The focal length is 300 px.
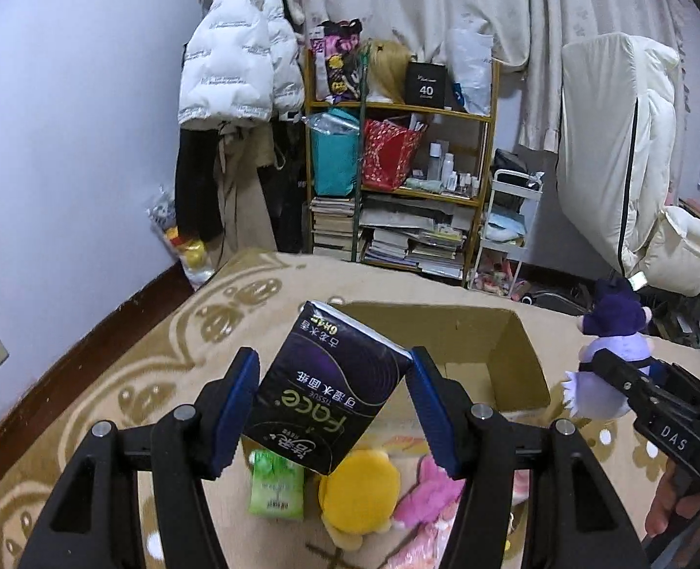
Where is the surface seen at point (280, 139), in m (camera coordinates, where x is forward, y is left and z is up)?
(1.140, 0.285, 0.609)

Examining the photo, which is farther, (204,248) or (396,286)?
(204,248)

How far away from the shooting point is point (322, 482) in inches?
9.90

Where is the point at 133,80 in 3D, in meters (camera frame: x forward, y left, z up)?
(0.719, 0.811, 0.773)

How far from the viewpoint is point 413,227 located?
116.8cm

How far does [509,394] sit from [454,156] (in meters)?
1.09

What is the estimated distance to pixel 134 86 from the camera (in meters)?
0.73

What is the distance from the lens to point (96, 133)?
2.210 ft

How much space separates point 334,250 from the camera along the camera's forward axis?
1.25 meters

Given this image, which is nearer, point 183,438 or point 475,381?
point 183,438

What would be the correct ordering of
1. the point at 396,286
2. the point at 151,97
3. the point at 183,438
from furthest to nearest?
the point at 151,97
the point at 396,286
the point at 183,438

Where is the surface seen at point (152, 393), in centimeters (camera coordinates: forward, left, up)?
(34.5, 28.0, -16.0)

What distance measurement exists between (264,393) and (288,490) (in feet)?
0.71

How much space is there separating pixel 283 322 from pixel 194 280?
36.56 inches

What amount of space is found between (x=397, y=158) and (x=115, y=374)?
41.10 inches

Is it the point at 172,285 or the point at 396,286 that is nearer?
the point at 396,286

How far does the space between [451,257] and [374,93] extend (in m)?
0.72

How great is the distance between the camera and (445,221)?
117.7cm

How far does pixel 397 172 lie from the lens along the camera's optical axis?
104.7cm

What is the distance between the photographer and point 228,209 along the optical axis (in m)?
1.10

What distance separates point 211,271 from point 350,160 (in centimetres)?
73.2

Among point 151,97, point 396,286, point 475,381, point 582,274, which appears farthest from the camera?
point 582,274

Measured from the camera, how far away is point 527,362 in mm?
299
